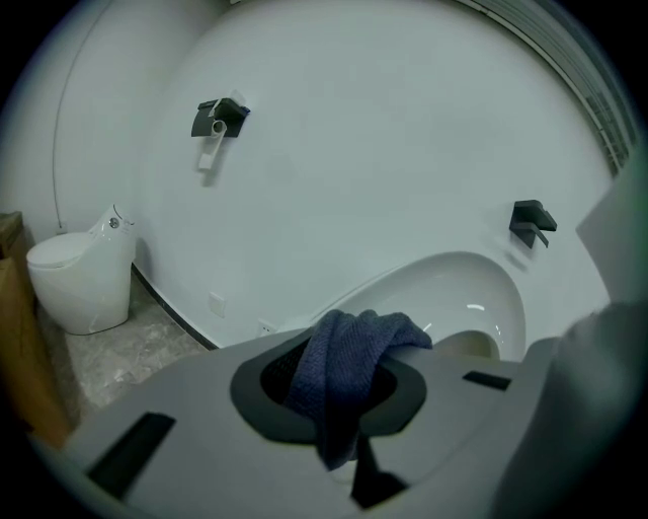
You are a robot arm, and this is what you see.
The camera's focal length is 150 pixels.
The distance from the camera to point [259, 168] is 42.2 cm.
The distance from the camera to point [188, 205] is 50.3 cm.
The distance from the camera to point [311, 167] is 39.4 cm.
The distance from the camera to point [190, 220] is 51.3 cm.
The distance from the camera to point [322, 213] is 41.1 cm.
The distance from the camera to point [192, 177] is 47.8 cm.
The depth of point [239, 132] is 41.0 cm.
